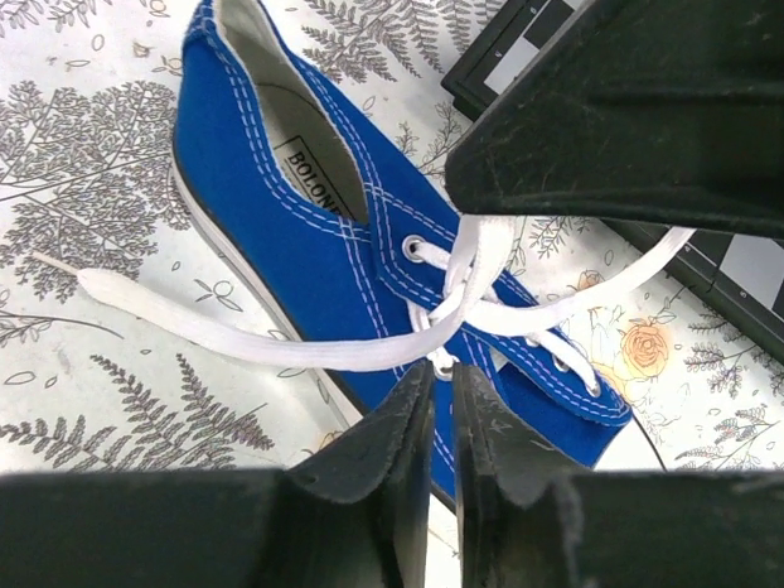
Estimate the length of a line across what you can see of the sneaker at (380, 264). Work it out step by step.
Actual size ≈ 18.3 cm
Edge pixels: (173, 154), (616, 391)
Size in pixels = √((616 - 173)² + (391 - 154)²) = 502 px
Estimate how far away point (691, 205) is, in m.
0.101
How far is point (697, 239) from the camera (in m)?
0.264
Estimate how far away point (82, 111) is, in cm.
21.2
